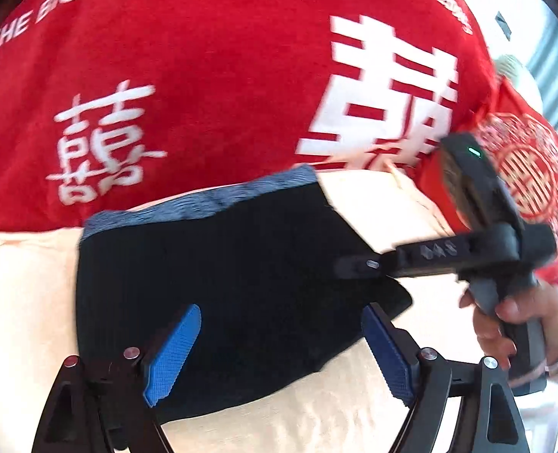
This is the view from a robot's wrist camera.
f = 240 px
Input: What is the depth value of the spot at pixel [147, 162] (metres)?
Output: 0.243 m
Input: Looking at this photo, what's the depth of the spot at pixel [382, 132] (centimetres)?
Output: 33.5 cm
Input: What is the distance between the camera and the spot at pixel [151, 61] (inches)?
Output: 6.6 in
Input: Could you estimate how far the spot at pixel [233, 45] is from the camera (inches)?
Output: 7.5 in
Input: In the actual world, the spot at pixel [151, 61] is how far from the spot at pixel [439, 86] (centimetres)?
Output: 45.6 cm
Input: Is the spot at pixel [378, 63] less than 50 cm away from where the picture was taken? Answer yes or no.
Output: Yes
